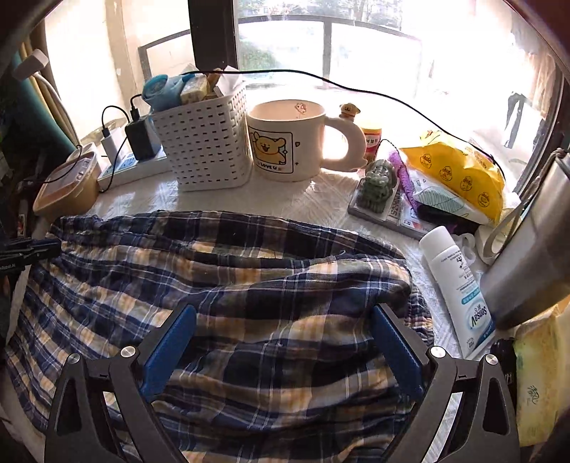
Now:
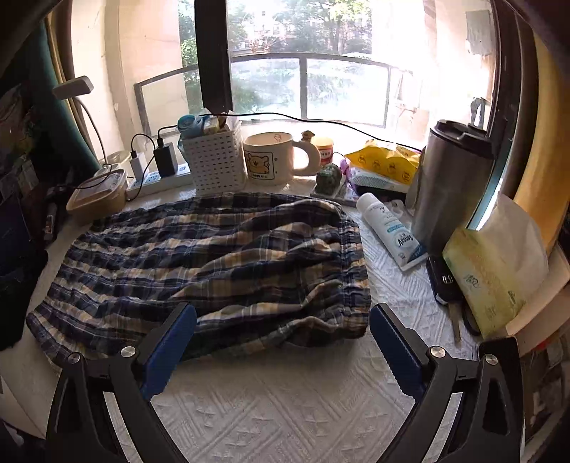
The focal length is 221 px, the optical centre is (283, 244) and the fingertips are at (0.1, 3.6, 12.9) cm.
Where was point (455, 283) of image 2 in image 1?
[515, 387]
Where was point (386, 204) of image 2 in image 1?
[455, 240]
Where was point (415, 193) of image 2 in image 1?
[503, 240]
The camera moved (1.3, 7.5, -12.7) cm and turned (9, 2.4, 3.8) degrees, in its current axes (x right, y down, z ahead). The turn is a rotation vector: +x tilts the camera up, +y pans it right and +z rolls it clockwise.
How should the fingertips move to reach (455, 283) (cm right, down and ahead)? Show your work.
Same point in image 1: (515, 387)
Lens distortion: too large to triangulate
Estimated depth ≈ 19.1 cm
Right of the camera ≈ 19.6 cm
Down from the camera ≈ 4.4 cm
From the fingertips = (right, down, depth) − fingertips = (19.6, 4.4, 19.1) − (0.1, 3.6, 12.9) = (19.5, 0.8, 6.2) cm
Is that point where the fingertips would close? no
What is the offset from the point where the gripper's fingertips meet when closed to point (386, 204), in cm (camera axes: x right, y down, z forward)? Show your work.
Same point in image 1: (455, 240)
Lens distortion: large, but it has little effect on this depth
Without the rotation = (455, 240) rotated by (-9, -2.4, -3.8) degrees = (442, 264)
Shift in y = 264 − 204 = 60 px
Pixels from centre = 264 − 244 = 20 px
Depth = (focal length × move down − pixels from centre × move ahead) / shift = (221 × 7.5 − 20 × (-12.7)) / 60 = (1657.5 − (-254)) / 60 = 1911.5 / 60 = 31.9 cm
Right of the camera ≈ 16.4 cm
Down from the camera ≈ -6.3 cm
From the fingertips = (right, down, depth) − fingertips = (16.4, -6.3, 31.9) − (0.1, 3.6, 12.9) = (16.3, -9.9, 19.0) cm
Is that point where the fingertips would close? no
